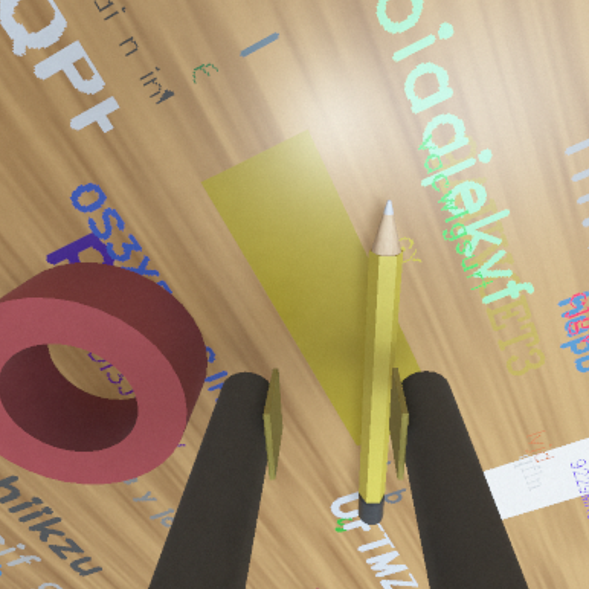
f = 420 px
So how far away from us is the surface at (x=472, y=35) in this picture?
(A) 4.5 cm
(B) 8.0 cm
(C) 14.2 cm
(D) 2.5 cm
(B) 8.0 cm
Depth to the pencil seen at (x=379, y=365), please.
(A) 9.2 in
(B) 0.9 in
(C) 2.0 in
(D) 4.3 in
(D) 4.3 in
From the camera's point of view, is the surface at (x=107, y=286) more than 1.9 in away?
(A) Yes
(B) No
(A) Yes
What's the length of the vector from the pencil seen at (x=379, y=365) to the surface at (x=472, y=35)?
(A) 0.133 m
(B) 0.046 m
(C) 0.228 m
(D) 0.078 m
(D) 0.078 m
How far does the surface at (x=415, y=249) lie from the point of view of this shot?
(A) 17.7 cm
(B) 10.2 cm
(B) 10.2 cm
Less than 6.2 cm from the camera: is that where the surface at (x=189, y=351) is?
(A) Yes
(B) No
(B) No
